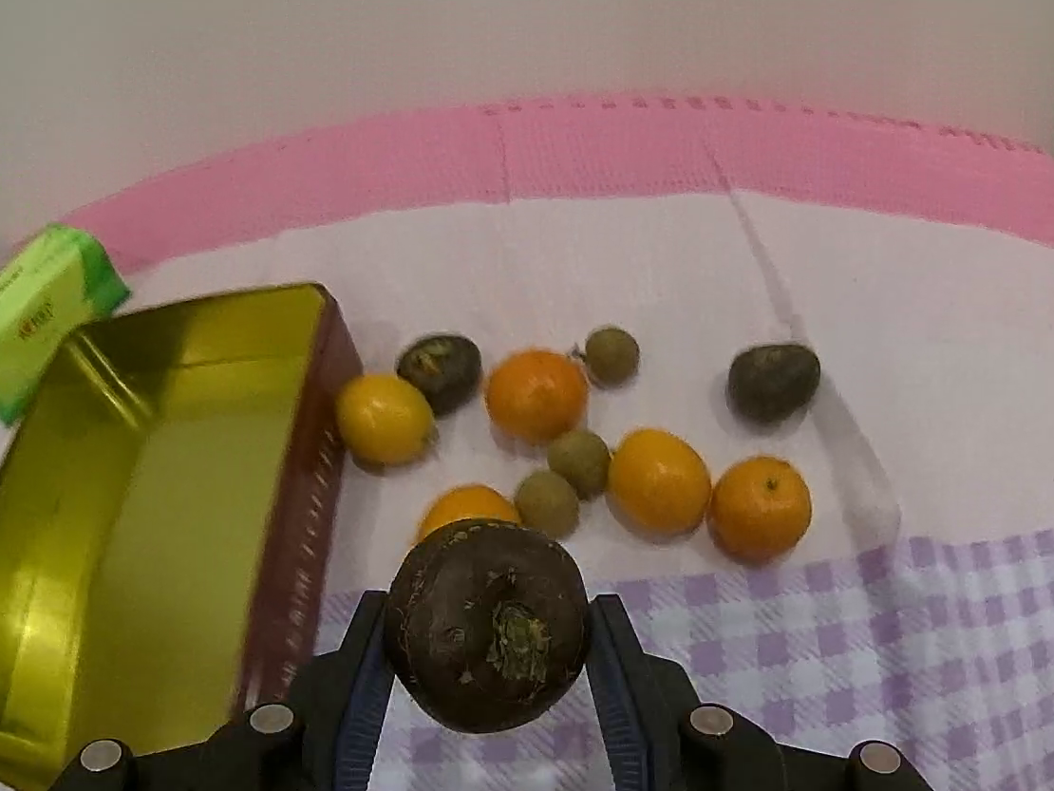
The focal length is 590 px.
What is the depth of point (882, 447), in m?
0.225
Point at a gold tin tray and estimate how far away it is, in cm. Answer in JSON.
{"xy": [141, 586], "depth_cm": 23.1}
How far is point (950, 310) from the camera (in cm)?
26.4
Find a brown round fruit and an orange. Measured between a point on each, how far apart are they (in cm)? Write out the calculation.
Brown round fruit: pixel (488, 599), depth ≈ 10.4 cm
Orange: pixel (762, 504), depth ≈ 19.1 cm
Gap in the image plane ≈ 9.8 cm
Depth gap = 19.1 - 10.4 = 8.7 cm
Distance = √(gap in the image plane² + depth gap²) = √(9.8² + 8.7²) = 13.1 cm
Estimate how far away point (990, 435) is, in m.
0.219
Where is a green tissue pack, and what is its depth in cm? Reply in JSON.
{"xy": [61, 282], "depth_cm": 29.9}
